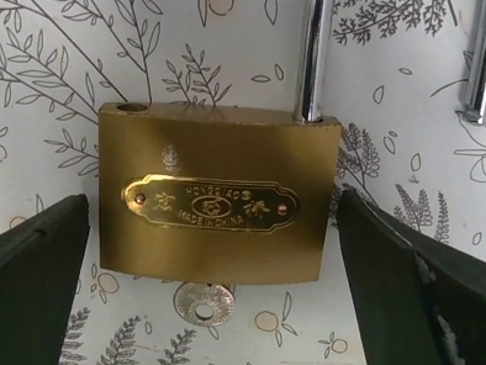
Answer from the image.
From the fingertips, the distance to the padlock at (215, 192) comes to 0.6 inches.
